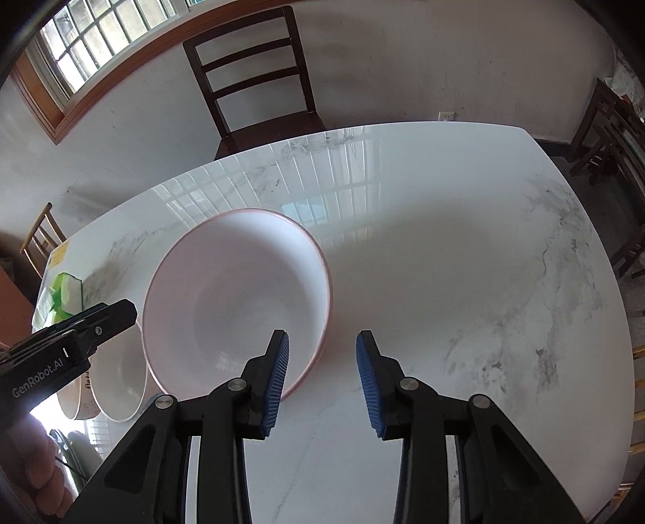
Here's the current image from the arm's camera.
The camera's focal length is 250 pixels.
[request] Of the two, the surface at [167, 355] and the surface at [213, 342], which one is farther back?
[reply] The surface at [213, 342]
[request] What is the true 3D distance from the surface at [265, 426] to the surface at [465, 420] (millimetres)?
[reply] 65 mm
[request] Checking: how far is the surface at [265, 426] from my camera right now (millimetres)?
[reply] 67 mm
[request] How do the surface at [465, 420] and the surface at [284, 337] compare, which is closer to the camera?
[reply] The surface at [465, 420]
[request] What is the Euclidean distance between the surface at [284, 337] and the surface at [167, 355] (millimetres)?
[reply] 117 mm
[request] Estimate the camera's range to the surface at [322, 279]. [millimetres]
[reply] 150 mm
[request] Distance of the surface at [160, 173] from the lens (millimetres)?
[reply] 869 mm
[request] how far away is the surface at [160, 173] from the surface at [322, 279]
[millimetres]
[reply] 1111 mm
